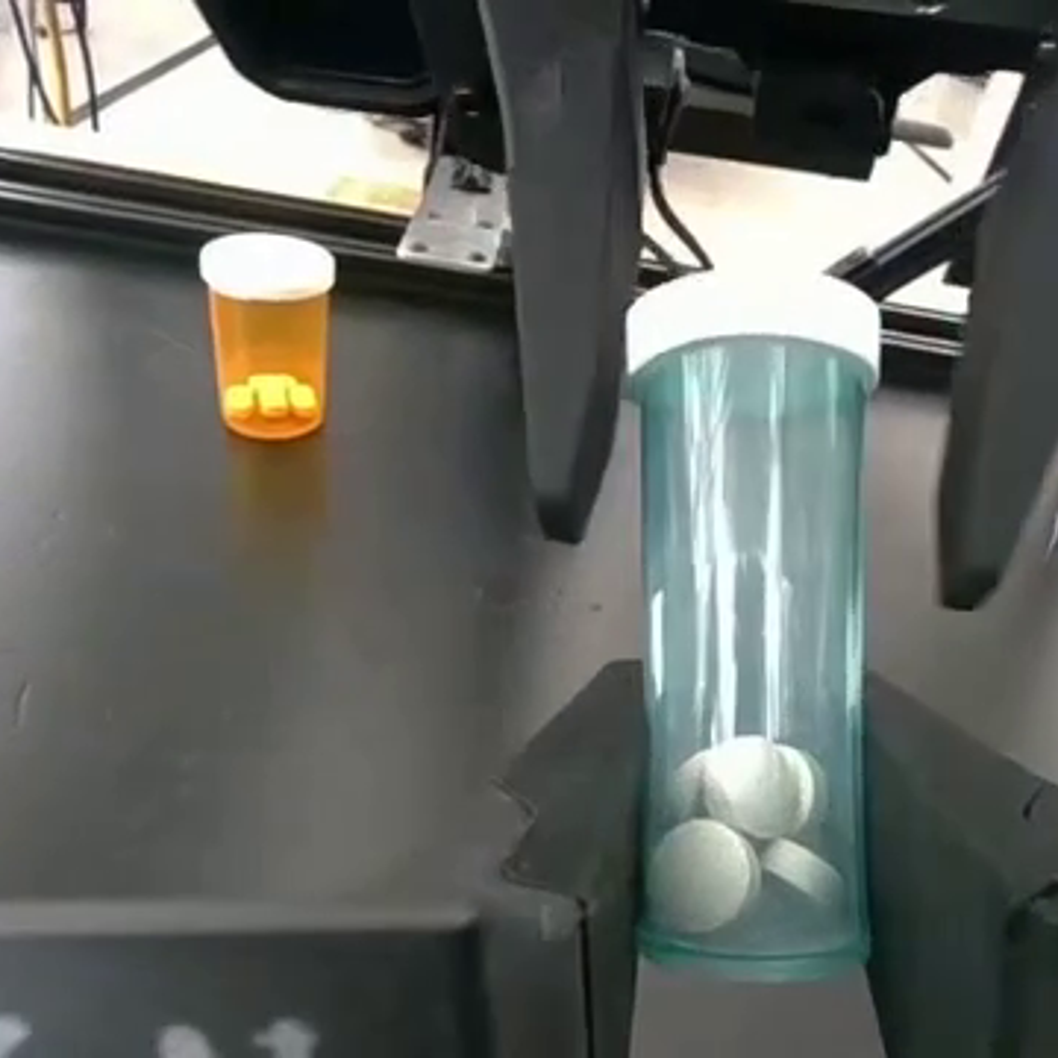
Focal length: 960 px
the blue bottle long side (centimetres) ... 6.3
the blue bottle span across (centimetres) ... 2.1
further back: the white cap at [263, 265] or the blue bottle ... white cap
